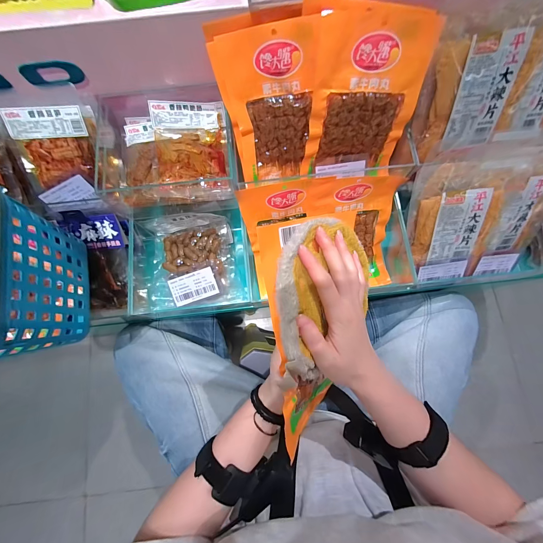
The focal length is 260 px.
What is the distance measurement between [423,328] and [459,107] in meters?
0.381

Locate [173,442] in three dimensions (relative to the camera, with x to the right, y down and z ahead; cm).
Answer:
(-16.6, 29.0, 44.6)

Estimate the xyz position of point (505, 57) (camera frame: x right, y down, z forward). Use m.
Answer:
(0.317, -0.289, 0.356)

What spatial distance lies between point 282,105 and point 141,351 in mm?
506

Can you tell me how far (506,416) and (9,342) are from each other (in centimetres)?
138.5

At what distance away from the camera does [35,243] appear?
0.342 metres

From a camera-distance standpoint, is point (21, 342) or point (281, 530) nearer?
point (281, 530)

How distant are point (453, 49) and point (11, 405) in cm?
176.1

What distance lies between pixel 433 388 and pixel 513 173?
37.5 centimetres

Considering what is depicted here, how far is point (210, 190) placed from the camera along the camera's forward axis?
45.3cm

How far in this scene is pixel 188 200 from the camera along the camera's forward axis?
454mm

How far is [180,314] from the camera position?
0.639 meters

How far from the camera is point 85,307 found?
1.396ft

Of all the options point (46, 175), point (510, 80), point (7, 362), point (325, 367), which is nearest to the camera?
point (325, 367)

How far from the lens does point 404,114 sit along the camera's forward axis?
1.336 ft

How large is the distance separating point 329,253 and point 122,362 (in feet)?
1.563

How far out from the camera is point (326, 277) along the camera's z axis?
0.250 meters

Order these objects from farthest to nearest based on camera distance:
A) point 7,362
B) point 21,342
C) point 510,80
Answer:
1. point 7,362
2. point 510,80
3. point 21,342

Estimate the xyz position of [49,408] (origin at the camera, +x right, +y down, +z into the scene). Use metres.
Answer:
(-1.093, 0.674, 1.295)

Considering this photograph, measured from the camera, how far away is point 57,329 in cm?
36.0

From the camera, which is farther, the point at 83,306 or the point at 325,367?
the point at 83,306

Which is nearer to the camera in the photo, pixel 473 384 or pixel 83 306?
pixel 83 306

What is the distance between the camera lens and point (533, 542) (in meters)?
0.215
